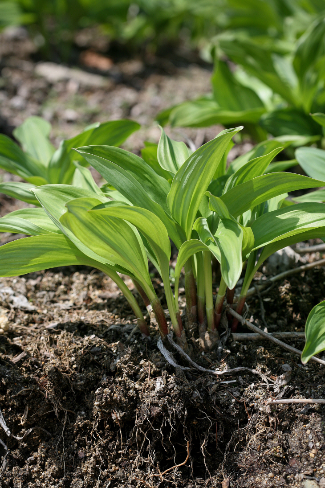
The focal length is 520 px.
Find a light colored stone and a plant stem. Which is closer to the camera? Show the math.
Light colored stone: pixel (70, 74), depth ≈ 109.5 cm
Plant stem: pixel (246, 286), depth ≈ 52.4 cm
Comparison: 52.4 < 109.5
Closer to the camera: plant stem
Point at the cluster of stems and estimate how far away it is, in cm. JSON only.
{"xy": [192, 297], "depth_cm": 53.0}
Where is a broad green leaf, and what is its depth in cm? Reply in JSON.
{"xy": [196, 180], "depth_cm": 47.4}
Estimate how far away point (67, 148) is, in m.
0.62
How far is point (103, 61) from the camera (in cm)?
119.9
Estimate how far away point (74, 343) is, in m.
0.55
